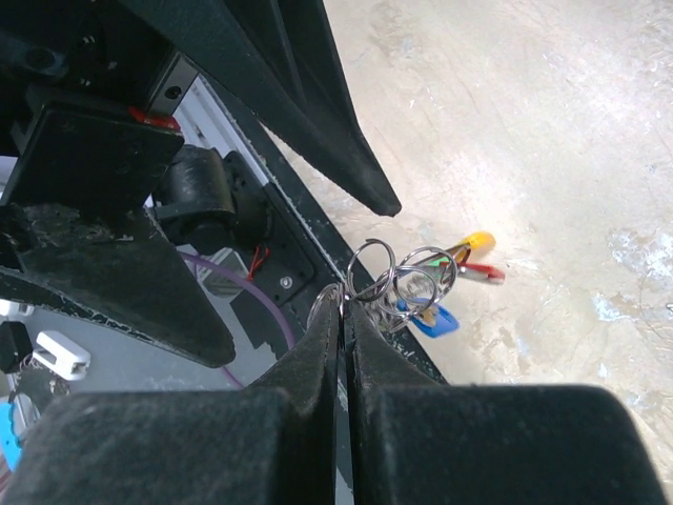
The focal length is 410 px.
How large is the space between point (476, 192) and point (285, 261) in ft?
0.70

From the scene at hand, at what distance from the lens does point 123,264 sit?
14.3 centimetres

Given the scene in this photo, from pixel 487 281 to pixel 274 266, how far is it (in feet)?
0.75

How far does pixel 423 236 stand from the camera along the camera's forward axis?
398mm

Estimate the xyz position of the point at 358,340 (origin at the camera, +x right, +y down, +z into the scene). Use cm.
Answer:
(0.3, 2.0, 9.9)

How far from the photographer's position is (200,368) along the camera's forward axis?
495mm

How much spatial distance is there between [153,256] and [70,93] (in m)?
0.06

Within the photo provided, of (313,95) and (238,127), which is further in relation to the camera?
(238,127)

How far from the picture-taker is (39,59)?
10.7 cm

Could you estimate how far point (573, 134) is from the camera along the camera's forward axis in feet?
1.14

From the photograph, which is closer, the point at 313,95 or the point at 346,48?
the point at 313,95

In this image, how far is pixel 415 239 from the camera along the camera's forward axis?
1.316 ft

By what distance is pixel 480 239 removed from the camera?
0.37 m

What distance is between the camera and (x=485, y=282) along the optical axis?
368 millimetres

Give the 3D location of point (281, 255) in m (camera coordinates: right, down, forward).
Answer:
(-0.070, -0.003, 0.463)

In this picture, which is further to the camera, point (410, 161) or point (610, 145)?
point (410, 161)

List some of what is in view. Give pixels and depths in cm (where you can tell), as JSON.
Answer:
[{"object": "red key", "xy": [480, 273], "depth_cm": 36.7}, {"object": "blue key", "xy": [432, 320]}]

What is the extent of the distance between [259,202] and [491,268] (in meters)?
0.26
